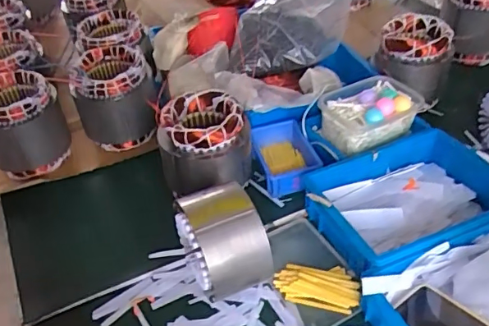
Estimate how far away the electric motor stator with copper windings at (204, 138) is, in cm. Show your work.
Edge pixels: (203, 90), (203, 190)
True size: about 16.9 cm
Apparent size = 190 - 90 = 100 px
Focal length: about 500 px
Depth = focal length * true size / apparent size = 500 * 16.9 / 100 = 84.5 cm
